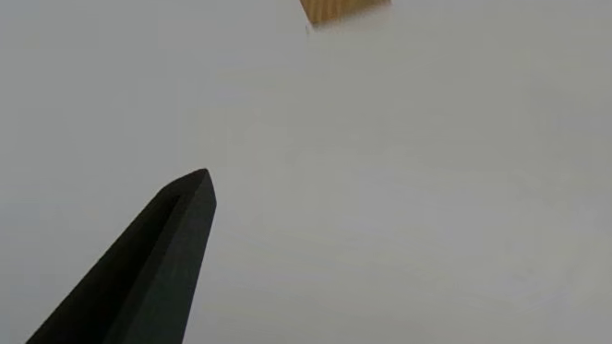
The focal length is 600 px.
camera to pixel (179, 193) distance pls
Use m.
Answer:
0.115
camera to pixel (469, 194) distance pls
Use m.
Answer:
0.321
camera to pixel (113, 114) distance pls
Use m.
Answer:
0.320
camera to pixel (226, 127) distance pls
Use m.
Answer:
0.322
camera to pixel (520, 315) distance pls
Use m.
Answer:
0.310
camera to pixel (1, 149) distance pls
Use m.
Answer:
0.314
